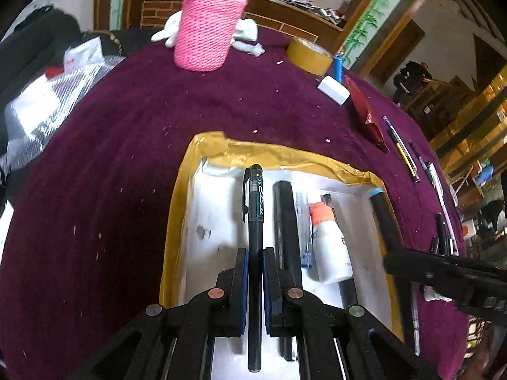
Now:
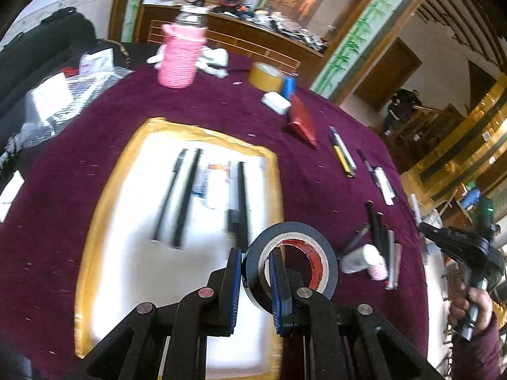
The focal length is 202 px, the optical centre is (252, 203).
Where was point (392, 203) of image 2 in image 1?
[443, 202]
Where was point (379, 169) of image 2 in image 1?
[431, 165]
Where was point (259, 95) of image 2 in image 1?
[310, 79]
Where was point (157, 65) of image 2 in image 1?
[169, 42]
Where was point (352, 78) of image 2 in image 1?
[372, 54]
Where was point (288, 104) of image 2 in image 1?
[347, 91]
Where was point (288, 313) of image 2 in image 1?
on the gripper
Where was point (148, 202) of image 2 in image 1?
hidden
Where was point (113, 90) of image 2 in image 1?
[106, 83]
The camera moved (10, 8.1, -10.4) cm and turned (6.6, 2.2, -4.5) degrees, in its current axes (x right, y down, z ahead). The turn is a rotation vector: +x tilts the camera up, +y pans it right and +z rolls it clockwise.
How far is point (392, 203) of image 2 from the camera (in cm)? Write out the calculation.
Same point in image 1: (443, 202)
Lens distortion: too large to triangulate
Depth ~ 47.2 cm
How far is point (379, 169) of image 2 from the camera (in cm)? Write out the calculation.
Same point in image 1: (431, 165)
Lens distortion: too large to triangulate
Depth ~ 50.4 cm
